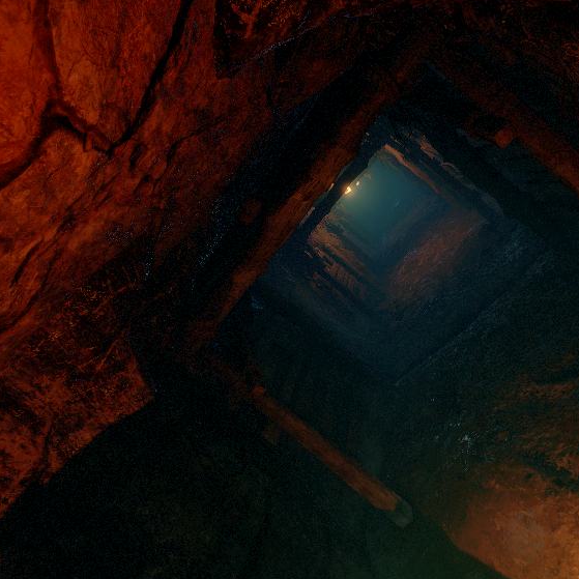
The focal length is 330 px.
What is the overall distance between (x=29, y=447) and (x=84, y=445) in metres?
0.40

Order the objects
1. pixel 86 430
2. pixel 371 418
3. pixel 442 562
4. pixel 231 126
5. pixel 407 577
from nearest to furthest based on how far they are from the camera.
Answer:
pixel 231 126 → pixel 86 430 → pixel 442 562 → pixel 407 577 → pixel 371 418

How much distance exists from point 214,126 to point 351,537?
5453 mm

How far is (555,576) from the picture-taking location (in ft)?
9.58

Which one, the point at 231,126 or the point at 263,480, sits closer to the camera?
the point at 231,126

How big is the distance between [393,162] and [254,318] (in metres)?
10.4

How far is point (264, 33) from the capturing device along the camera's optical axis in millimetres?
1804

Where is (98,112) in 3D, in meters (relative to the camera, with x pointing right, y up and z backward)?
(-0.81, 0.76, -1.42)

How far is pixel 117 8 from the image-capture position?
1191 mm

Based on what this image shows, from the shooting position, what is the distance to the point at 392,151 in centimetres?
1186

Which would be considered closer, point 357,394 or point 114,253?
point 114,253

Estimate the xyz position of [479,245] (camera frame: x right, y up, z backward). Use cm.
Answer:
(492, 113, -845)

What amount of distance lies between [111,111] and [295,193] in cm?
184

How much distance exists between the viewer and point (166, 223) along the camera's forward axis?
9.76ft

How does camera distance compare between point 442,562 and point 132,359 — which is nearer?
point 132,359

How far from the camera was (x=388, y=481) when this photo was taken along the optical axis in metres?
5.49

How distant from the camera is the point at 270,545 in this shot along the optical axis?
380cm

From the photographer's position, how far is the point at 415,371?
7003 millimetres

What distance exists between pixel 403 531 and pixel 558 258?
484 cm

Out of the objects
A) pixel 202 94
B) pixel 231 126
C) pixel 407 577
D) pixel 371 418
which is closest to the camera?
pixel 202 94

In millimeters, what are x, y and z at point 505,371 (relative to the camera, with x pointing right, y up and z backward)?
(3194, -1199, -4841)

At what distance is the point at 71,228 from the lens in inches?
77.1

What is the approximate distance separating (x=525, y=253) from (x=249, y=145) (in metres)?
6.04
